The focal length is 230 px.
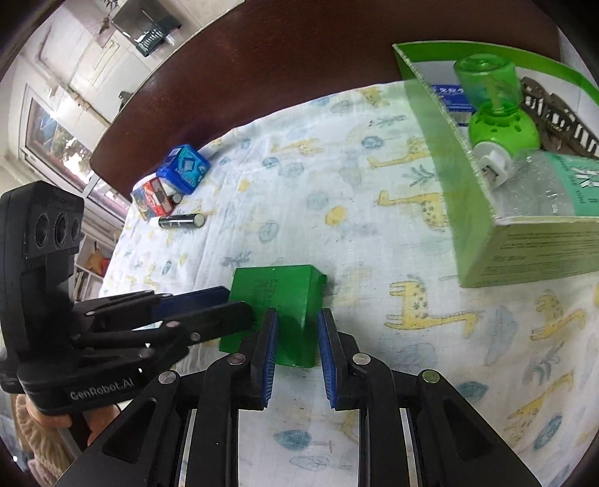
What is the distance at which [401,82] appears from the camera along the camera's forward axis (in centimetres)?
16.9

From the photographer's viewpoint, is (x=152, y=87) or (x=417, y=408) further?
(x=152, y=87)

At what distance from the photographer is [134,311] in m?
0.121

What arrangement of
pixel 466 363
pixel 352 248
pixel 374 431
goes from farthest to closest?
pixel 352 248 → pixel 466 363 → pixel 374 431

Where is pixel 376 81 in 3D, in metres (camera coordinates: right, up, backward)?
(0.082, 0.183, -0.180)

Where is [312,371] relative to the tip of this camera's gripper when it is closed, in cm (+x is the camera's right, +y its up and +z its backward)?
(0.7, -2.8, 1.1)

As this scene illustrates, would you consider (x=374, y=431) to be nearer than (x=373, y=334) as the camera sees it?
Yes

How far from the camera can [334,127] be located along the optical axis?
0.206 m

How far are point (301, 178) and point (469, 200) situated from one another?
14.5cm

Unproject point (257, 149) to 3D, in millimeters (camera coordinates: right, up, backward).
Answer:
(-47, 125, -248)

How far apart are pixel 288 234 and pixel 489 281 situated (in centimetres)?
13.6

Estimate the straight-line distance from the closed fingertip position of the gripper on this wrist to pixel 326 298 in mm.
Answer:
20

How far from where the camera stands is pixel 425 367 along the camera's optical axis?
0.305 feet

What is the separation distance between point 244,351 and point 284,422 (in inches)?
2.54

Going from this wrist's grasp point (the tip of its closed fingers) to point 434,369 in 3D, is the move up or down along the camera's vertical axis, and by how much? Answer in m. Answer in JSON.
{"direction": "down", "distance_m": 0.020}

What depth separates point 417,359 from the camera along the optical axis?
9.7 centimetres

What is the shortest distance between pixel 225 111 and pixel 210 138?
58 millimetres

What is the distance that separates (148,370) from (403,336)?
12.0 centimetres

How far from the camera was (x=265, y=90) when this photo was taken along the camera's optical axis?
215 mm

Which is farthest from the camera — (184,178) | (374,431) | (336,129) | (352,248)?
(184,178)

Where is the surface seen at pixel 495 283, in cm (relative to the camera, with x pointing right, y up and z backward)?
(9.8, -1.3, -8.3)

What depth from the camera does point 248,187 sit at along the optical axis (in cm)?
22.1

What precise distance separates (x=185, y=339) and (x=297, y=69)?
10.21 inches

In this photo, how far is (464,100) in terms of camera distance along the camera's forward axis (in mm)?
127

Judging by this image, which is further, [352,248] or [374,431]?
[352,248]

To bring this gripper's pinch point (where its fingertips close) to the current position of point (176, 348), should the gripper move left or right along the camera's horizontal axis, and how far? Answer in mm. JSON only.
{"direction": "left", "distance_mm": 57}

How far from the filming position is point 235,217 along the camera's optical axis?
0.209 m
